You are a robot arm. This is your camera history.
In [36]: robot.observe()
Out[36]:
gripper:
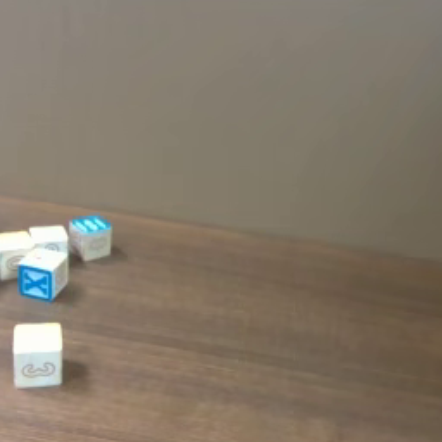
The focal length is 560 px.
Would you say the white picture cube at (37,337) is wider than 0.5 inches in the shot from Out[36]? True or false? True.
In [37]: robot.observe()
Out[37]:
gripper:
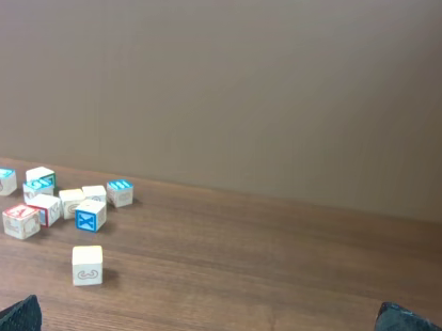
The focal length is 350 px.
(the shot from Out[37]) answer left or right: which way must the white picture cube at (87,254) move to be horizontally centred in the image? Right.
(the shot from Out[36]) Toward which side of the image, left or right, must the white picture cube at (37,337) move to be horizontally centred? Right.
